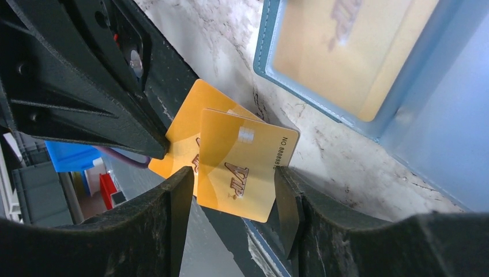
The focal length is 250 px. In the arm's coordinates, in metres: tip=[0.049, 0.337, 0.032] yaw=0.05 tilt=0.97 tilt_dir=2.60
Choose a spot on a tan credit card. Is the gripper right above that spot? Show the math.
Tan credit card: at (247, 145)
Spot straight below the gripper: (234, 171)
Gap right in the picture ~ 0.006 m
Gap up in the picture ~ 0.018 m
Picture right, in the arm's axes = (cos(yaw), sin(yaw)) = (cos(0.05), sin(0.05)) = (0.999, 0.050)
Picture up, in the arm's axes = (-sin(yaw), cos(yaw)) = (-0.050, 0.999)
Move = gap right * picture right + gap up * picture up = 0.006 * (0.999, 0.050) + 0.018 * (-0.050, 0.999) = (0.005, 0.018) m
Goal = tip + move = (0.049, 0.337) + (0.005, 0.018) = (0.054, 0.355) m
Distance to move = sqrt(0.005**2 + 0.018**2) = 0.019 m
Lined up (within 0.02 m)? 0.019 < 0.02, so yes
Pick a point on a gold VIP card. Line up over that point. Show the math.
Gold VIP card: at (345, 43)
Spot straight below the gripper: (234, 171)
Gap right in the picture ~ 0.053 m
Gap up in the picture ~ 0.072 m
Picture right, in the arm's axes = (cos(yaw), sin(yaw)) = (cos(0.05), sin(0.05)) = (0.999, 0.050)
Picture up, in the arm's axes = (-sin(yaw), cos(yaw)) = (-0.050, 0.999)
Move = gap right * picture right + gap up * picture up = 0.053 * (0.999, 0.050) + 0.072 * (-0.050, 0.999) = (0.049, 0.075) m
Goal = tip + move = (0.049, 0.337) + (0.049, 0.075) = (0.098, 0.412) m
Distance to move = sqrt(0.049**2 + 0.075**2) = 0.090 m
Lined up already (within 0.02 m)? 0.090 >= 0.02, so no
